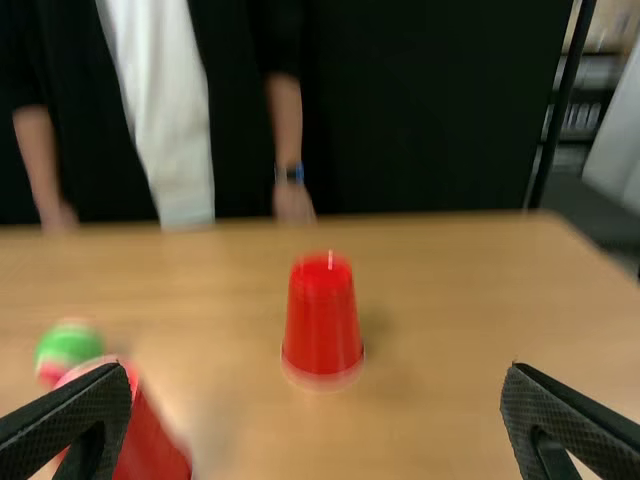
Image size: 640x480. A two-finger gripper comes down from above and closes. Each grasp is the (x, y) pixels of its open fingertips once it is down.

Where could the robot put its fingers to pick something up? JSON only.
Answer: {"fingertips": [[277, 302], [365, 301]]}

